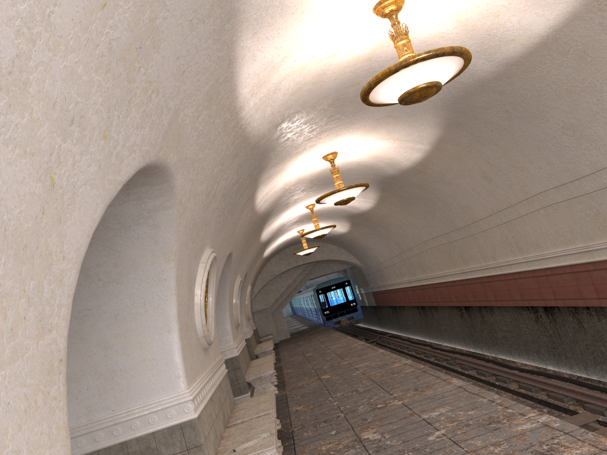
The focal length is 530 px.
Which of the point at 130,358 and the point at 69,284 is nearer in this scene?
the point at 69,284

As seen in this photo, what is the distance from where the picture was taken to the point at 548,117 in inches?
263

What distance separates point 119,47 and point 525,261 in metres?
8.81

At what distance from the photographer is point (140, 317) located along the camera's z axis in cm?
475

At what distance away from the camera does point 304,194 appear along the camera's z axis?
12295 mm

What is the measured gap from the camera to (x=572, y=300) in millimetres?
8470

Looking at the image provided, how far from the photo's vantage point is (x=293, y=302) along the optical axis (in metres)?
55.5

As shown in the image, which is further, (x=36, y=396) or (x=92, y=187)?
(x=92, y=187)

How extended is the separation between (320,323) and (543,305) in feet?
65.6

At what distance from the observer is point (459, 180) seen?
32.5 ft

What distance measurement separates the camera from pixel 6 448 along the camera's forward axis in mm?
1642

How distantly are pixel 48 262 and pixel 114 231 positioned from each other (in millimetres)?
2289

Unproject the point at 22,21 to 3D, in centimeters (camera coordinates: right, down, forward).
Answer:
(-84, -62, 158)

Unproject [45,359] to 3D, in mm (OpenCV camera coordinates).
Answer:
(-976, 501, 1988)

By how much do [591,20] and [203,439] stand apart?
17.3 ft

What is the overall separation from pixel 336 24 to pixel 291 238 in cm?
1604

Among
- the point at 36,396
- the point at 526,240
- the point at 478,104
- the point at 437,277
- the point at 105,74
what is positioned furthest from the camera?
the point at 437,277

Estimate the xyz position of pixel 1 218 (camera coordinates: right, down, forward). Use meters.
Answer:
(-0.96, -0.03, 1.67)

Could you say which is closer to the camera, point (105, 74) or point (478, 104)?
point (105, 74)

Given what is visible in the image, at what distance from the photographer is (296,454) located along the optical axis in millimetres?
6127

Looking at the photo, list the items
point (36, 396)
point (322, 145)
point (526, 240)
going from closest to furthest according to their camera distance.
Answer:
point (36, 396) < point (322, 145) < point (526, 240)

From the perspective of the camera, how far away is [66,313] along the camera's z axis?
2.21 m

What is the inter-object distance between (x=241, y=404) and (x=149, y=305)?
11.3 feet
